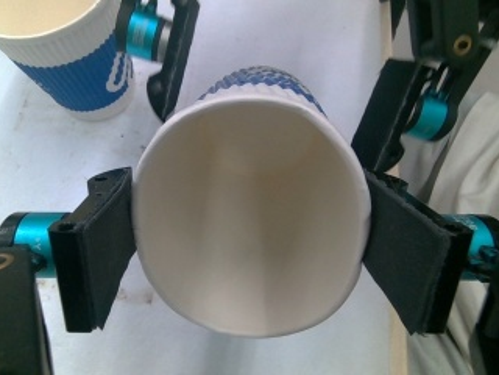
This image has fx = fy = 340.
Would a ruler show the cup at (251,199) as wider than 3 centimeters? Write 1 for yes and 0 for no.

1

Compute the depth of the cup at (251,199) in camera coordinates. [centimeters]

13.3 centimeters

